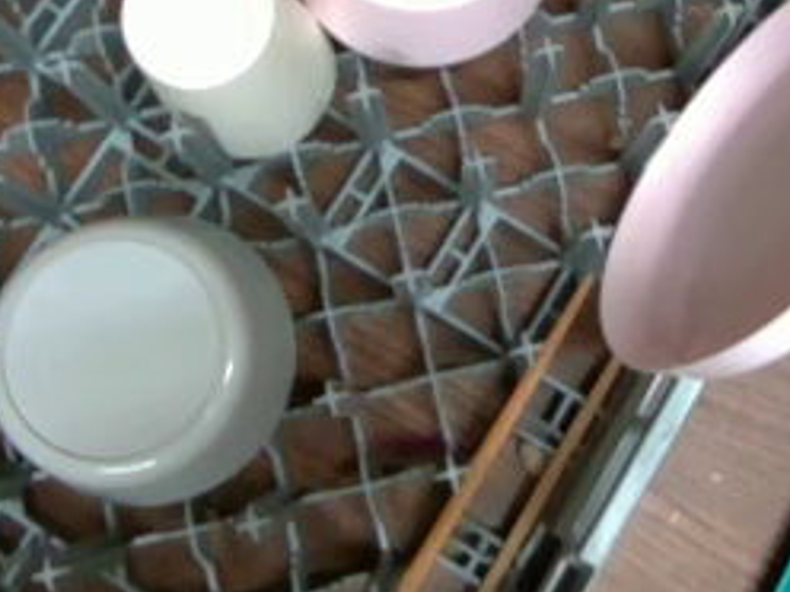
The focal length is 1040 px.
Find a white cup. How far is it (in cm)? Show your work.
Pixel: (144, 332)
Edges: (140, 221), (140, 504)
Size in pixels = 504 - 221 = 283 px
Actual size ~ 10.4 cm
Depth = focal length * actual size / size in pixels = 1040 * 10.4 / 283 = 38.2 cm
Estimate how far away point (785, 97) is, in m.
0.421
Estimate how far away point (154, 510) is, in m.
0.445
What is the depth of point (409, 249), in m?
0.471
